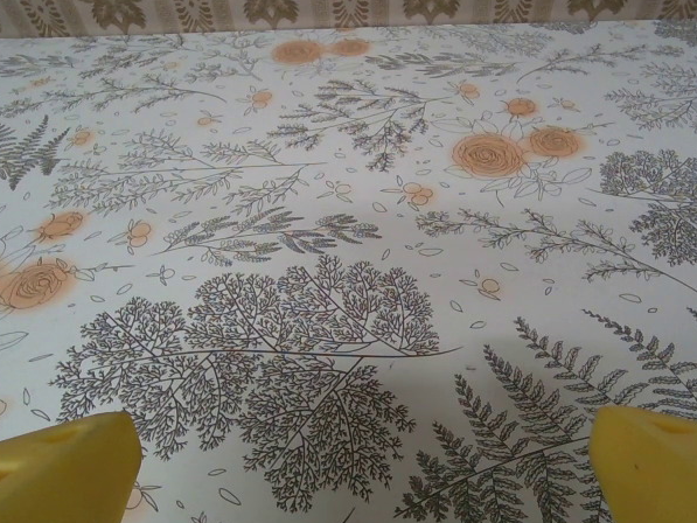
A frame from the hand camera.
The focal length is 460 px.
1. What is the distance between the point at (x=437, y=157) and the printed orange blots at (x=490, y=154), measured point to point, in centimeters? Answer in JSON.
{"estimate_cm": 3.1}
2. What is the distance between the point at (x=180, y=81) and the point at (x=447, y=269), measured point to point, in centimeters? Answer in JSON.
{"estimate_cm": 25.0}
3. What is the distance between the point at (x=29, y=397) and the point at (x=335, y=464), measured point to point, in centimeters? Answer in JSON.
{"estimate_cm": 12.5}
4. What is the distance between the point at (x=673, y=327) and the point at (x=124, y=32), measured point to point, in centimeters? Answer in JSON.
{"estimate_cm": 48.6}
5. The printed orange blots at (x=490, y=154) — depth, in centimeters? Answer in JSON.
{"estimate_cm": 25.9}
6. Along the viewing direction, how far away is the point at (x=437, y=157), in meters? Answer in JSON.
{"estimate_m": 0.260}
